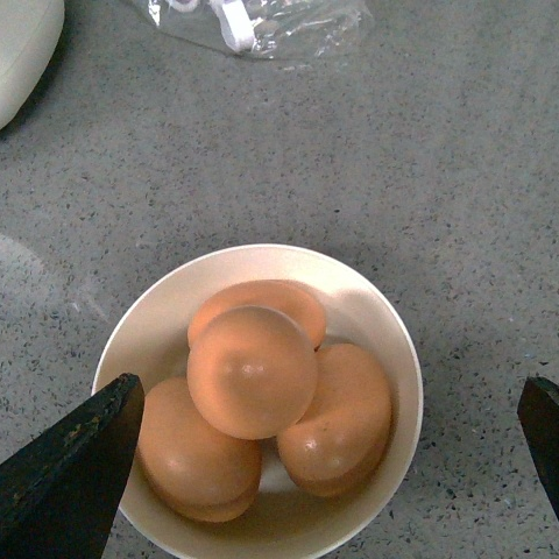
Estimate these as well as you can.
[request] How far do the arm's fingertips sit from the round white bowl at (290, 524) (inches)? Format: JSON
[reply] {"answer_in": 3.3}
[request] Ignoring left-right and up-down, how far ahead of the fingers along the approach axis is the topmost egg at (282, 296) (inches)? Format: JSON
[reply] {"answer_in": 3.3}
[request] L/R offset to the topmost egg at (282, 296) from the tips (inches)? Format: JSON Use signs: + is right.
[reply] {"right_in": -0.4}
